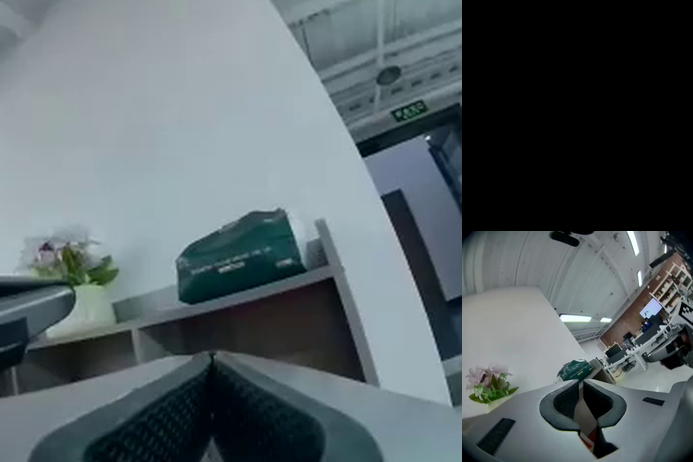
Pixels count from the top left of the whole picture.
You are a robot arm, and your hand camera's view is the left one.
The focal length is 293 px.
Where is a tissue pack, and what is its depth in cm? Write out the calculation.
Location: (243, 255)
Edge pixels: (177, 273), (294, 237)
Size in the image = √((294 - 177)² + (273 - 237)²) = 122 px
Physical size ≈ 15.5 cm
Depth = focal length × physical size / size in the image = 293 × 15.5 / 122 = 37.2 cm
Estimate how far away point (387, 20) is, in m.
1.759
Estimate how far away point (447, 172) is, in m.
2.938
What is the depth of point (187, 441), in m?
0.087
